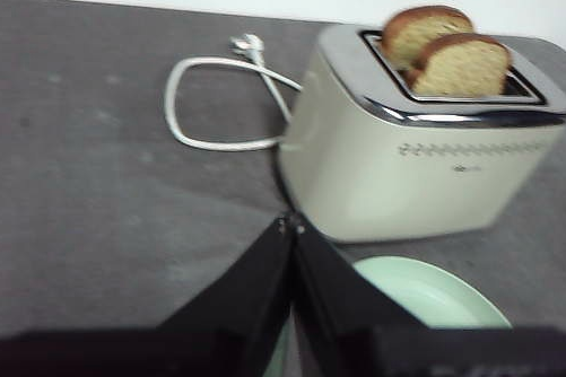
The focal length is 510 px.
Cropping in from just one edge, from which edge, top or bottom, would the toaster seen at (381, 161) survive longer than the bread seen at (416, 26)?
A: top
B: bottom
A
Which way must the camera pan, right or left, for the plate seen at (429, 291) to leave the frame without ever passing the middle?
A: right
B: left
B
